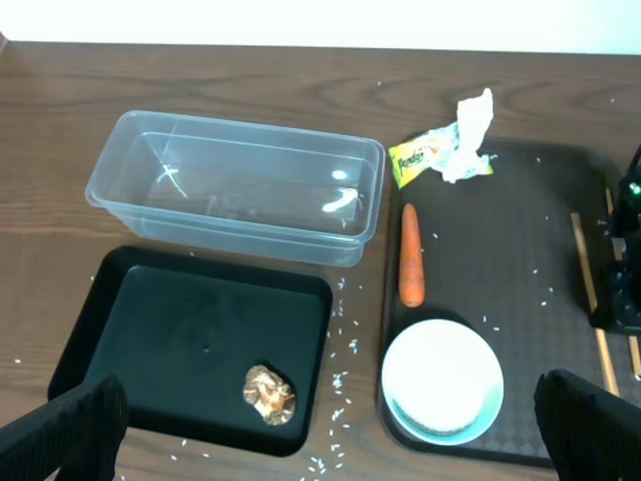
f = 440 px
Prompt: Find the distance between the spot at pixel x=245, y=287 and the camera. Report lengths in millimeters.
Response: 524 millimeters.

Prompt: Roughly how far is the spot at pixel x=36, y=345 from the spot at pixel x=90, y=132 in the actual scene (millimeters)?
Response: 309 millimeters.

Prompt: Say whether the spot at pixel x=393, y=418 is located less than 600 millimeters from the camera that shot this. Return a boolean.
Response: True

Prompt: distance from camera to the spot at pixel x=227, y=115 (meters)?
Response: 0.644 meters.

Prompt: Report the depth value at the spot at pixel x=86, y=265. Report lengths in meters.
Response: 0.548 meters.

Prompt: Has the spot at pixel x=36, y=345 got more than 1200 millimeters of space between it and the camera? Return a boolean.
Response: False

